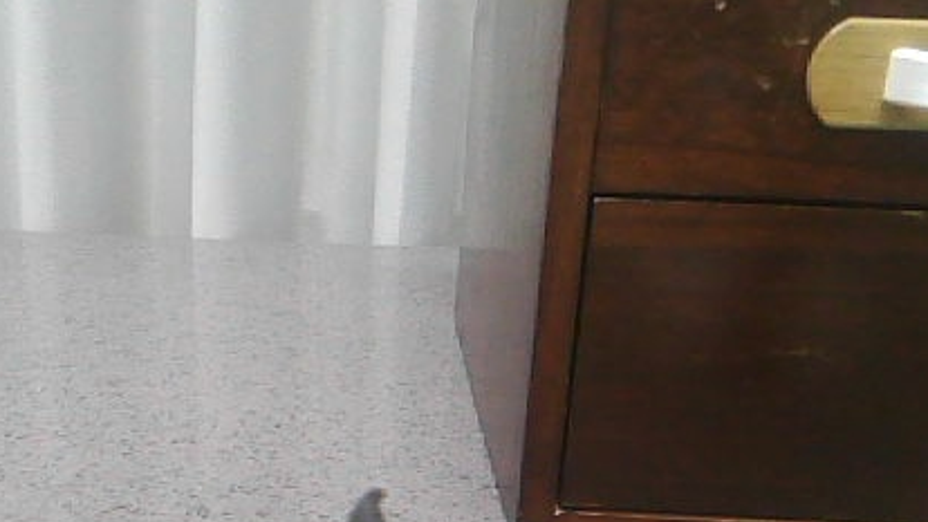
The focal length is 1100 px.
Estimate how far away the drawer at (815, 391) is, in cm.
34.9
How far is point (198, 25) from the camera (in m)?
0.732
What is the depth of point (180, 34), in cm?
73.4
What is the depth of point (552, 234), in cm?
32.7
